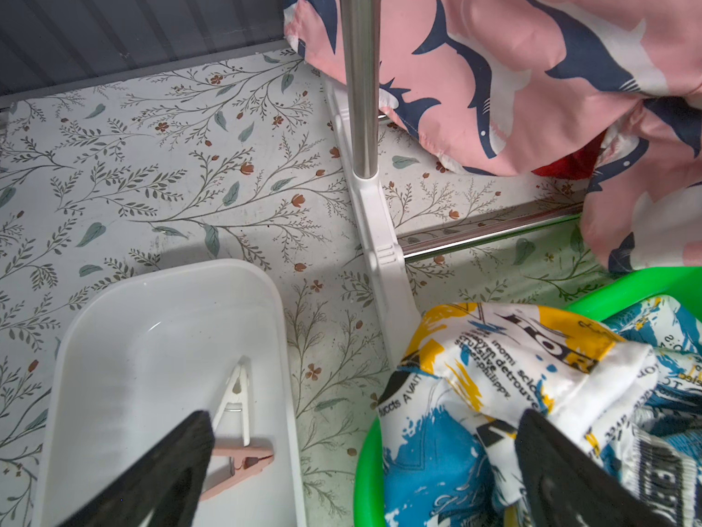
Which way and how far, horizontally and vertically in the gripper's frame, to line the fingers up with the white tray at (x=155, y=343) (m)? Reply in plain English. The gripper should go 0.190m left and 0.113m down.
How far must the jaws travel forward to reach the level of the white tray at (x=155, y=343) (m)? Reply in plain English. 0.156m in the pointing direction.
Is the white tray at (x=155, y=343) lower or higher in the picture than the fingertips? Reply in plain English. In the picture, the white tray at (x=155, y=343) appears higher than the fingertips.
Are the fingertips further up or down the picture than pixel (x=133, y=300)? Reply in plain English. In the picture, the fingertips appear further down.
